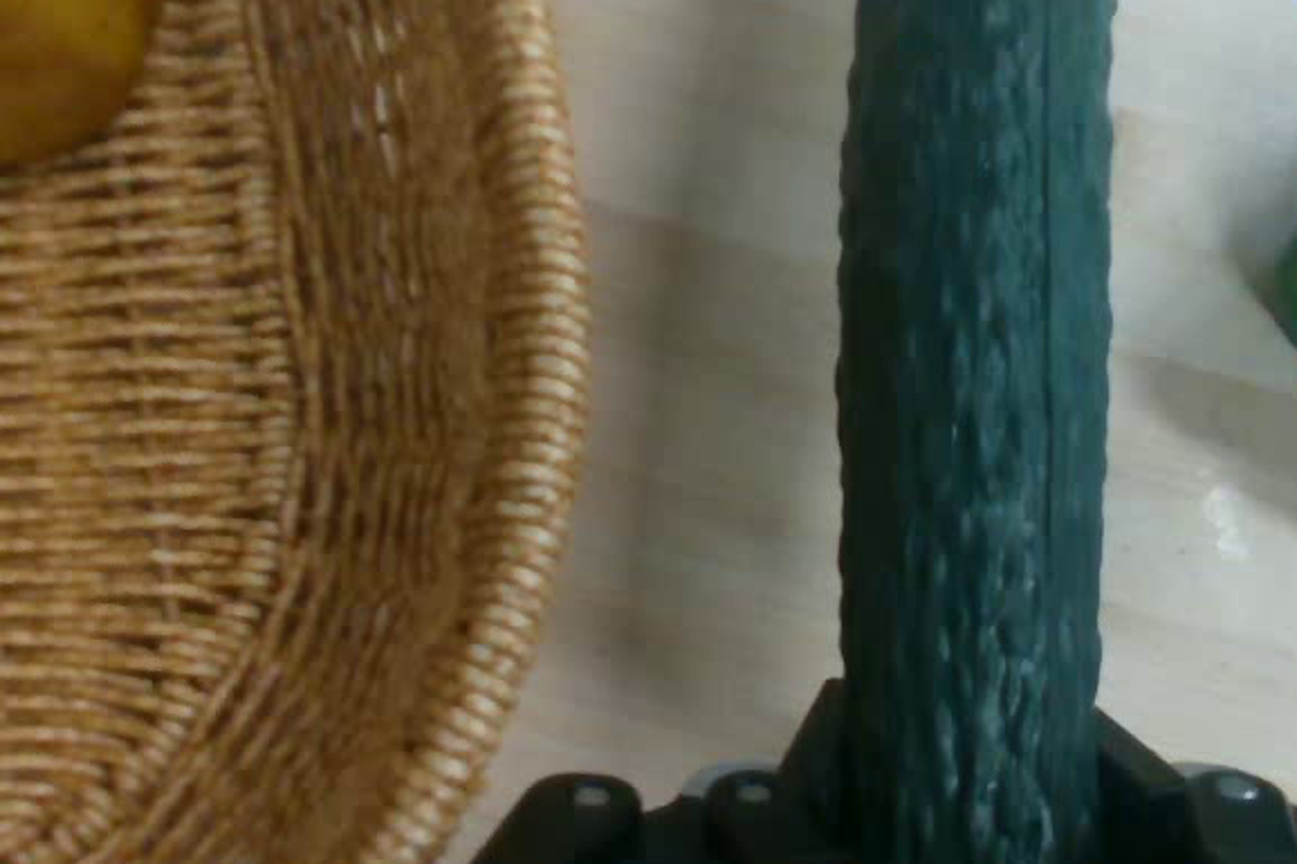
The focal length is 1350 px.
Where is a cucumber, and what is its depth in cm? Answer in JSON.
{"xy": [977, 411], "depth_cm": 14.4}
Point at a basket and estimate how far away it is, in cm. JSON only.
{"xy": [272, 546], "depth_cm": 22.3}
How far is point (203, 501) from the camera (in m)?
0.225
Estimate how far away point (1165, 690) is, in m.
0.244
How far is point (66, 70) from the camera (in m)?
0.207
